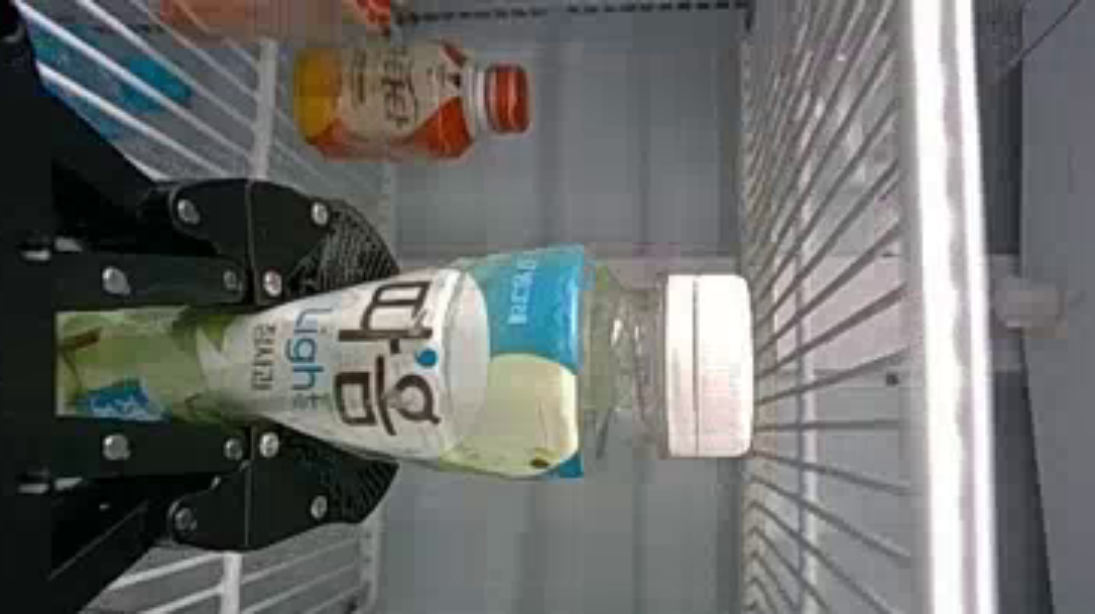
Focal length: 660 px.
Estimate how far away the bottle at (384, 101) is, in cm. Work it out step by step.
Real span ≈ 13.1 cm
Edge pixels: (294, 101), (527, 101)
Span in pixels = 527 - 294 = 233 px
Depth = focal length · real span / span in pixels = 660 · 13.1 / 233 = 37.1 cm
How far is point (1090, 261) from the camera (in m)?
0.390
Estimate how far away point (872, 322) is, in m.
0.462
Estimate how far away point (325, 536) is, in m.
0.491
